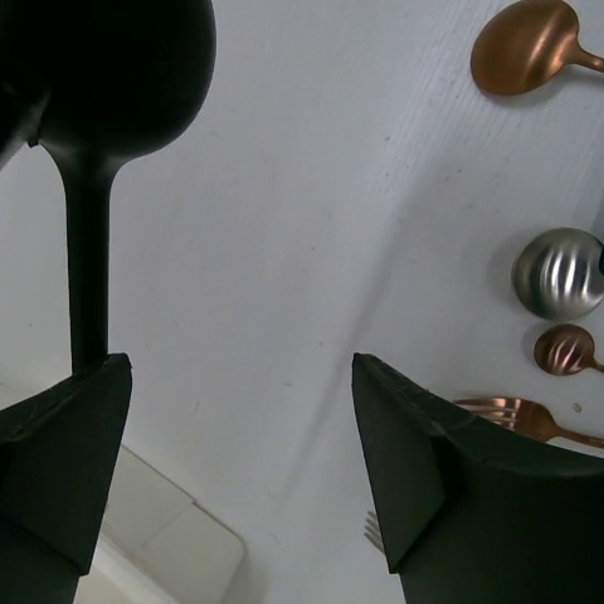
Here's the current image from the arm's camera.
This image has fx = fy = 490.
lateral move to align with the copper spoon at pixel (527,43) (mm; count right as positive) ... 144
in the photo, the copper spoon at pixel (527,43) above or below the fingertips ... above
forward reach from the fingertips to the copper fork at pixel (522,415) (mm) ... 45
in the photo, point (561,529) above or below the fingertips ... below
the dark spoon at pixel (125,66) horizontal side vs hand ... left
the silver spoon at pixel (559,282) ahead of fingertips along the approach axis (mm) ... 86
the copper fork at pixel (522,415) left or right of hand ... right
